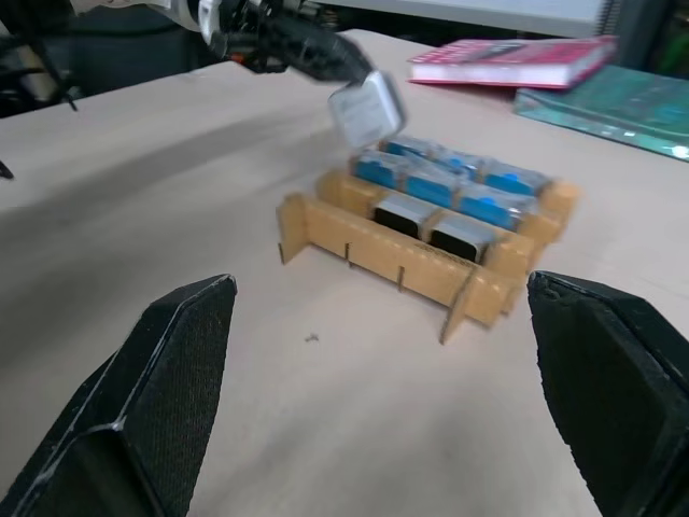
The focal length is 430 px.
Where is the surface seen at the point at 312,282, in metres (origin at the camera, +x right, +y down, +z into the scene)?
(-0.018, 0.017, 0.306)

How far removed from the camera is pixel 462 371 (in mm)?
248

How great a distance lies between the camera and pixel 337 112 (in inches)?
11.10

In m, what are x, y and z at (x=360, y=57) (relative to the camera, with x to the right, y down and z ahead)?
(0.014, -0.125, 0.263)

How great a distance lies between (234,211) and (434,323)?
0.201 m

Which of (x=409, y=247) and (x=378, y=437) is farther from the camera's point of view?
(x=409, y=247)

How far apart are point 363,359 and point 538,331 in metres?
0.170

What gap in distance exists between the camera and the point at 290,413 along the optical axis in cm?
22.9

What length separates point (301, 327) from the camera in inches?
10.79

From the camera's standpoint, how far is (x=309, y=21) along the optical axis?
0.263m

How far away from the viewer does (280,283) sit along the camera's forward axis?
306 mm

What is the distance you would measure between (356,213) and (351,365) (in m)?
0.129

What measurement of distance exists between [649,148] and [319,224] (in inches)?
15.98

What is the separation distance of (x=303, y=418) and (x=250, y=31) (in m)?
0.237

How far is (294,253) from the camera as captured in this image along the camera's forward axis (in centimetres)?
32.7

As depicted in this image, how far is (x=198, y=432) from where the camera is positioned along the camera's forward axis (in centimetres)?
7.6

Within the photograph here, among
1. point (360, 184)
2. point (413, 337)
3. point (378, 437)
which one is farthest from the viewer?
point (360, 184)

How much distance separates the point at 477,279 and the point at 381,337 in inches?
2.71

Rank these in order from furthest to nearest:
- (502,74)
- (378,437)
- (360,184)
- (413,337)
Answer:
(502,74), (360,184), (413,337), (378,437)

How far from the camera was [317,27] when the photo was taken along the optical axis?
0.261 metres

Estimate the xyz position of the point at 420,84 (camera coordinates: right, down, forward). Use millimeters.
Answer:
(124, -262, 638)

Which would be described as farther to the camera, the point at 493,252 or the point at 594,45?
the point at 594,45

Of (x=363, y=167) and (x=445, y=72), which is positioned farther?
(x=445, y=72)
